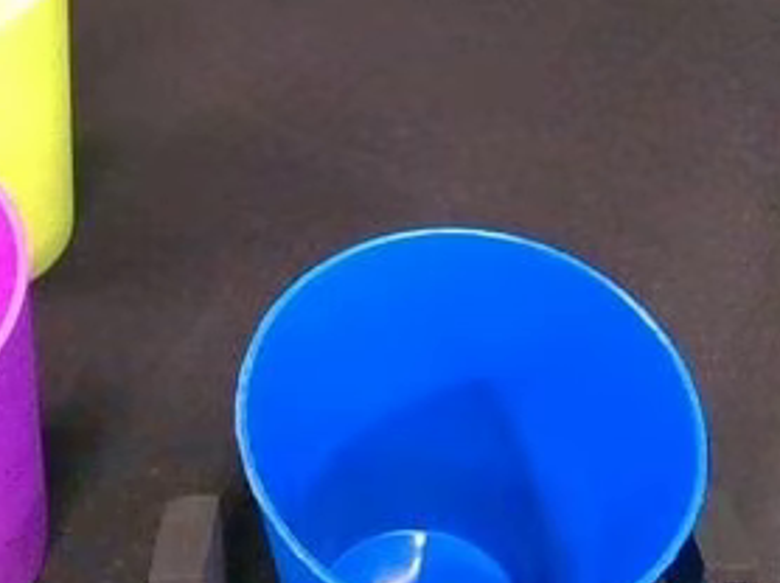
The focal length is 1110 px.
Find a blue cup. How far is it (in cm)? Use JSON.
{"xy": [472, 435], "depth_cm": 18.7}
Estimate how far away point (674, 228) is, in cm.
28.5
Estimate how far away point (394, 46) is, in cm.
33.0
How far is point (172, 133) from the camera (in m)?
0.299
